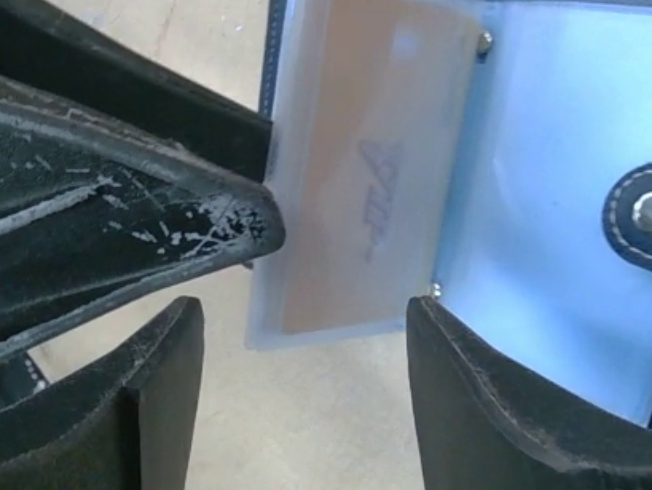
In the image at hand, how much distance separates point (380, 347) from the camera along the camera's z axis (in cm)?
22.7

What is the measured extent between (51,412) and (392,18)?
119 millimetres

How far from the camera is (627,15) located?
0.161 meters

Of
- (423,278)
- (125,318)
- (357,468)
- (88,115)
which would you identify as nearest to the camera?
(88,115)

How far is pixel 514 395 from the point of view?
9.1 cm

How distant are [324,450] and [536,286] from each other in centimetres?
10.4

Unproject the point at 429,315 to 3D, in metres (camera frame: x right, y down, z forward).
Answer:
(0.019, 0.013, 0.129)

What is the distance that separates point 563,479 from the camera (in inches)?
2.30

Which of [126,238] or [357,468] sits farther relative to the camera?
[357,468]

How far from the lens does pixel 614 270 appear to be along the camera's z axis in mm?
168

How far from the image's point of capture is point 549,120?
0.579ft

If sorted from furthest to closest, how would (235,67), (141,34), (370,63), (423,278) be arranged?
(141,34), (235,67), (423,278), (370,63)

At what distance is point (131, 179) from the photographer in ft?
0.408

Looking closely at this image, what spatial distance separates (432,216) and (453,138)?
2.2 centimetres

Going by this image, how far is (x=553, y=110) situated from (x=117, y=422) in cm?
13.6

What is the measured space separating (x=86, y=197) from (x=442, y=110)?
0.100 m

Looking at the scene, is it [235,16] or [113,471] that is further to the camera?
[235,16]

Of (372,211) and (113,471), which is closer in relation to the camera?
(113,471)

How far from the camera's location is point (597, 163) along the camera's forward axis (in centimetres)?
16.9

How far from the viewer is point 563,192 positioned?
0.176m

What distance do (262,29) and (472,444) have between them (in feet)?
0.636

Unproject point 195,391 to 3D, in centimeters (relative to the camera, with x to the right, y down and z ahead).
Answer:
(-2.6, 2.9, 13.6)

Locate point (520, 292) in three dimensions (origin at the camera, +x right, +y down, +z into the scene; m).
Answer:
(0.052, 0.013, 0.186)
